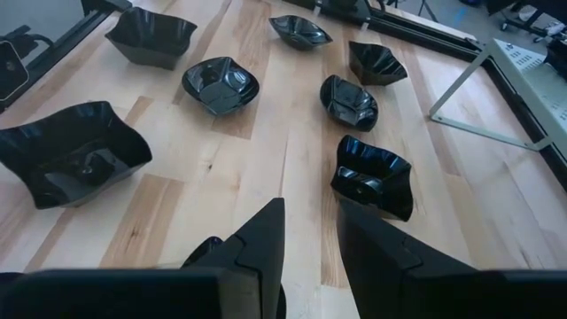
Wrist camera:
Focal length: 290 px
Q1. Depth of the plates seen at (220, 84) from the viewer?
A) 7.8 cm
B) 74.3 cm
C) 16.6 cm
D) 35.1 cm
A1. D)

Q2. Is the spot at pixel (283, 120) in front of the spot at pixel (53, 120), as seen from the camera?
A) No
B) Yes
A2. A)

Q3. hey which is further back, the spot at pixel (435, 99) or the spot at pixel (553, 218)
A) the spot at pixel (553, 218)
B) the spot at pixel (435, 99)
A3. B)

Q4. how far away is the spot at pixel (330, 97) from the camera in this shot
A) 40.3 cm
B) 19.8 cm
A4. A)

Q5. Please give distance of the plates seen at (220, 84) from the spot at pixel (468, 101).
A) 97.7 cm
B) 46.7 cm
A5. B)

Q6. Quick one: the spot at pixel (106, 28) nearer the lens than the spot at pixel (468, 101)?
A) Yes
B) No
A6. A)

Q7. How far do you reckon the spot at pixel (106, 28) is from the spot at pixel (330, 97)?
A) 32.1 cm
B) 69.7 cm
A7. A)

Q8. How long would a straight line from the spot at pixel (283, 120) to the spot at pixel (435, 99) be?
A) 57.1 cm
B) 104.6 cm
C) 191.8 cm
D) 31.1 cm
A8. D)

